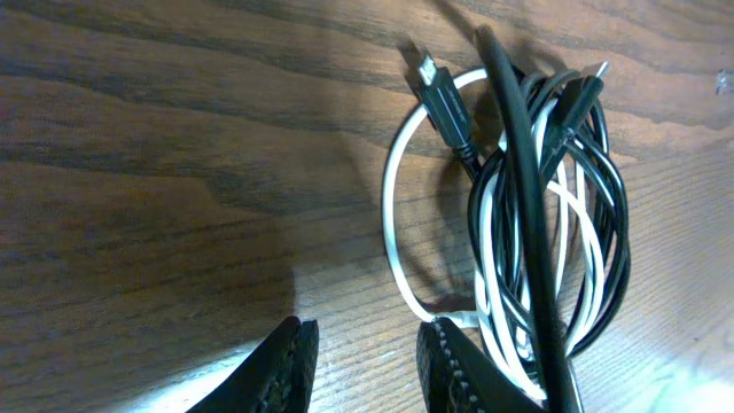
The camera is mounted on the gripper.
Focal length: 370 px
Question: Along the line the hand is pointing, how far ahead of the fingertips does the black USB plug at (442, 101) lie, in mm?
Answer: 40 millimeters ahead.

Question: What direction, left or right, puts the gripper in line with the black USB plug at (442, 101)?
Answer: Right for the black USB plug at (442, 101).

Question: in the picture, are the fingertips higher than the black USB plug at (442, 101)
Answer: No.

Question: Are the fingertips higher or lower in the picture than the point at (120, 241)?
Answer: In the picture, the fingertips appear lower than the point at (120, 241).

